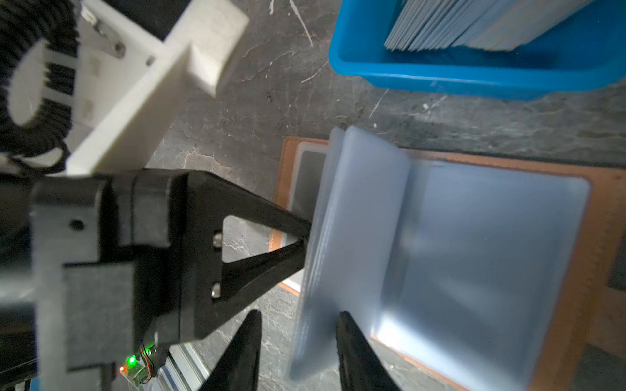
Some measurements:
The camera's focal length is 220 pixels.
- Forward gap along the gripper's pointing direction between gripper tips and the blue tray near (440, 77)?
- Approximately 0.029 m.
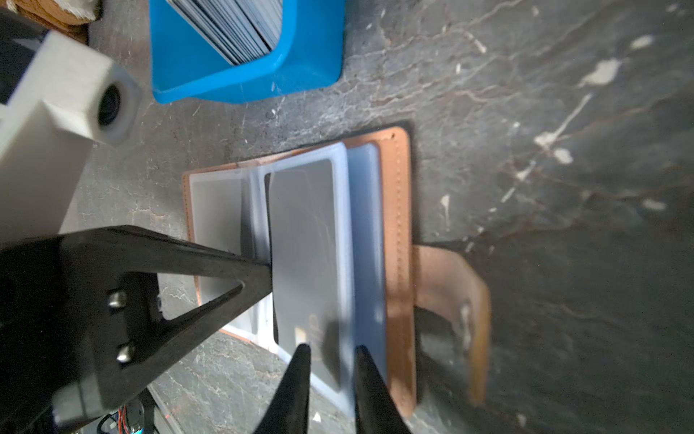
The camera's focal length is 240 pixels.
- Forward gap along the gripper's pointing direction between gripper tips and the dark card near (304, 244)?
- Approximately 0.030 m.
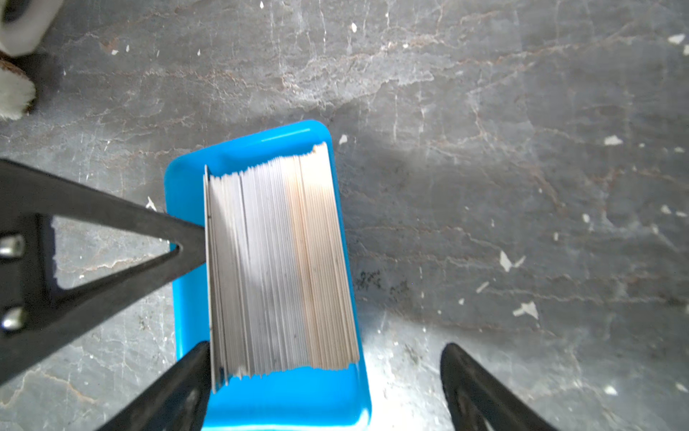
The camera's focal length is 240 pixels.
- Forward gap along the gripper's pointing direction between gripper tips and the credit cards?
- Approximately 0.024 m.
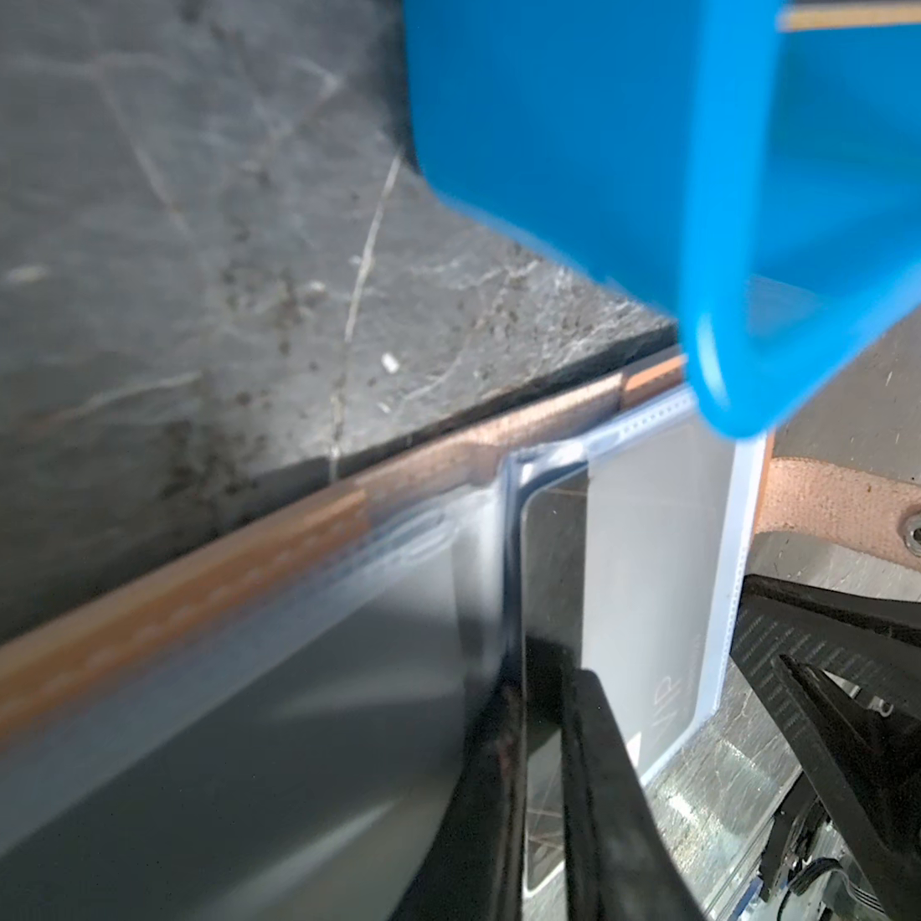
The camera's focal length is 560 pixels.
- Forward gap along the gripper's pointing direction between gripper tips and the snap strap?
- Approximately 0.052 m.
